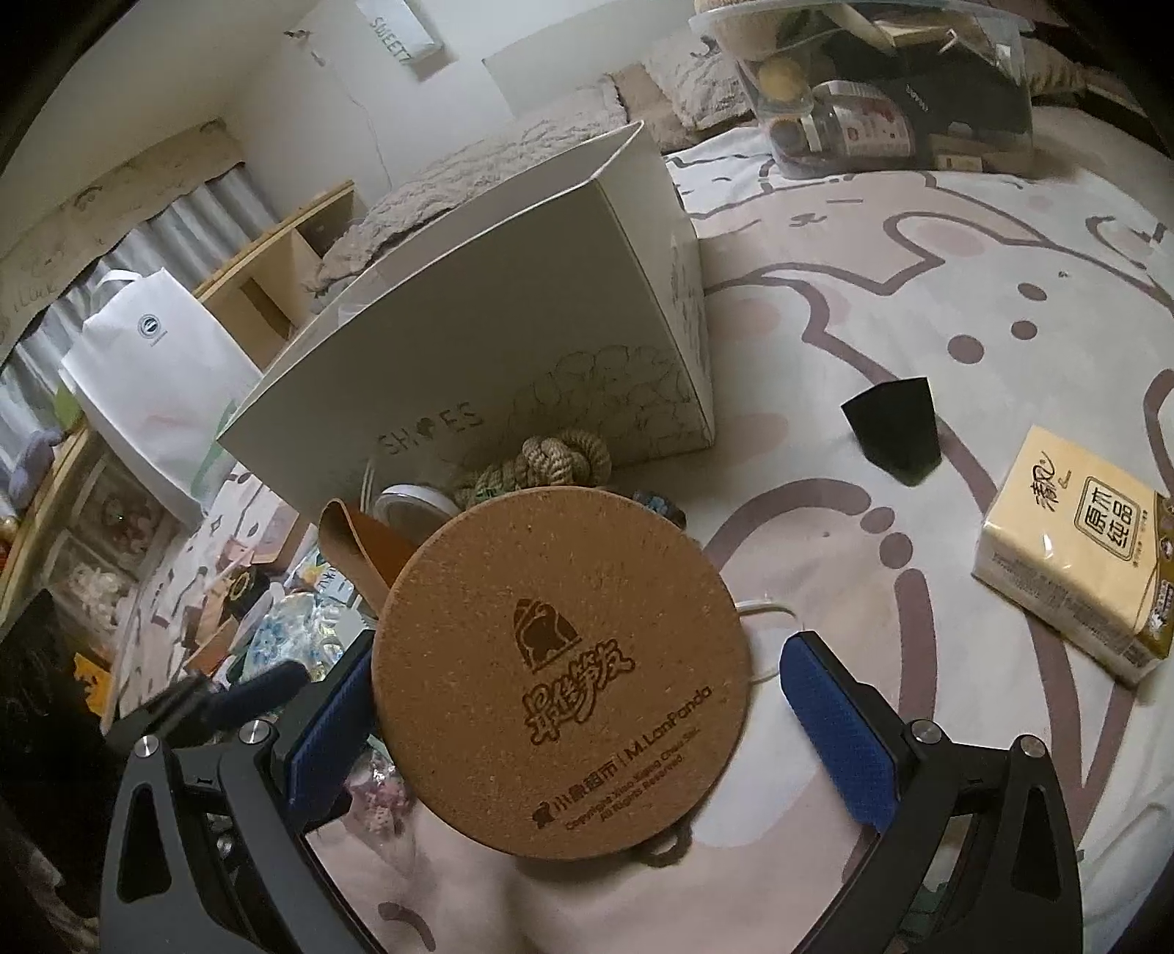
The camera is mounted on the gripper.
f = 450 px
If you stretched a string from the round cork coaster at (560, 667) straight to the printed logo at (544, 634), how long would it be in millimetres? No need to be exact. Just the number.
8
What does the printed logo at (544, 634) measure across in millimetres? No need to be exact. Just the number.
12
Camera distance of the white box at (548, 306) in millimetres? No need to be exact. Just the number.
141
